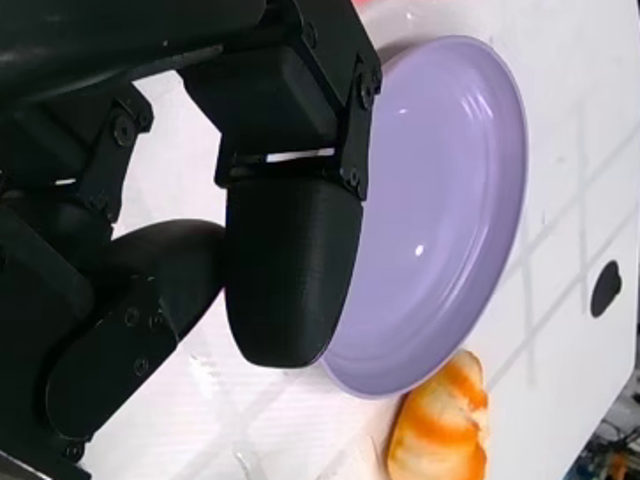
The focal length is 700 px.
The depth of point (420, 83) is 15 inches.
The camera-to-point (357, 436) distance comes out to 17 inches.
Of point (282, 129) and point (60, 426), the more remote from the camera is point (282, 129).
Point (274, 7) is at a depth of 5 inches.
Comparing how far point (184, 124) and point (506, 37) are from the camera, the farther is point (506, 37).
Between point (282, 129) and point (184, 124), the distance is 6 inches.
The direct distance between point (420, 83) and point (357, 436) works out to 9 inches.
